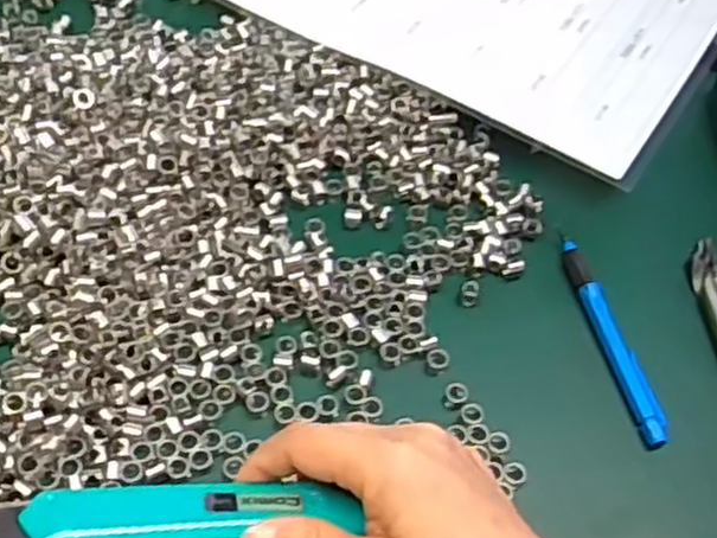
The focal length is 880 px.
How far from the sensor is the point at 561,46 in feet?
1.774

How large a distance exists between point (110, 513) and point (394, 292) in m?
0.193

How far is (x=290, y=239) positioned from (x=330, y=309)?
4.7cm

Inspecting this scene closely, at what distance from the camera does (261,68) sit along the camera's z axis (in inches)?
20.31

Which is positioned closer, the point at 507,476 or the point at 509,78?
the point at 507,476

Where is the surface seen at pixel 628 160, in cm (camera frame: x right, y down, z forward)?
(14.7, -5.8, 48.8)

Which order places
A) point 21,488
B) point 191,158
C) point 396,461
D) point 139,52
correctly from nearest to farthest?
point 396,461 → point 21,488 → point 191,158 → point 139,52

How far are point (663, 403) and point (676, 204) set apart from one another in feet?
0.421

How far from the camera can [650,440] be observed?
40.8 centimetres

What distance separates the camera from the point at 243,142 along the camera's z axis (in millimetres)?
480

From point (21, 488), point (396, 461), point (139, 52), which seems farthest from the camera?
point (139, 52)

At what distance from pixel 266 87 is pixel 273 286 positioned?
130 millimetres

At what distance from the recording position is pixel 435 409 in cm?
41.4

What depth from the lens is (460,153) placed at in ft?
1.663

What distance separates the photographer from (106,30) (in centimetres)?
54.5

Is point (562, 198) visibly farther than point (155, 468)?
Yes

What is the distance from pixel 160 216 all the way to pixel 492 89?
20.6 cm

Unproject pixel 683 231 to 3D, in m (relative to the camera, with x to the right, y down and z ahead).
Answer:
(0.178, -0.020, 0.487)

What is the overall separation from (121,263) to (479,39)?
25.8 cm

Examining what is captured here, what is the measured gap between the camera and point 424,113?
0.518 meters

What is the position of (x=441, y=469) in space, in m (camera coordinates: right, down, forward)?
(0.029, 0.069, 0.298)

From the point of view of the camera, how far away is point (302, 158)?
1.612ft

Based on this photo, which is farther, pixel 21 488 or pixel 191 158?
pixel 191 158
